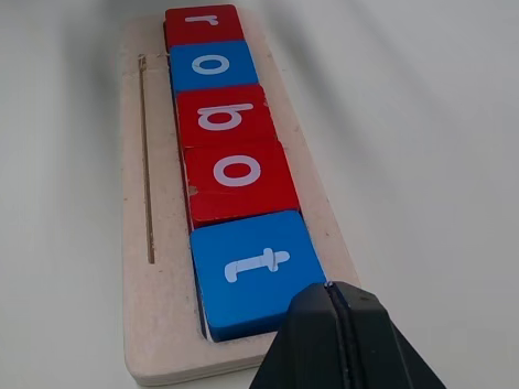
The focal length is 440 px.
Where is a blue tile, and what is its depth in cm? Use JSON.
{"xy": [248, 295], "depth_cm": 10.9}
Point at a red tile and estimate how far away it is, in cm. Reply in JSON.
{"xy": [236, 180], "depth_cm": 13.1}
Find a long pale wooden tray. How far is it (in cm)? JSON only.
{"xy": [166, 349], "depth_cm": 10.8}
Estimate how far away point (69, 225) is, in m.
0.143
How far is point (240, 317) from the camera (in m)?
0.106
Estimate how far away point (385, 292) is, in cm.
13.2
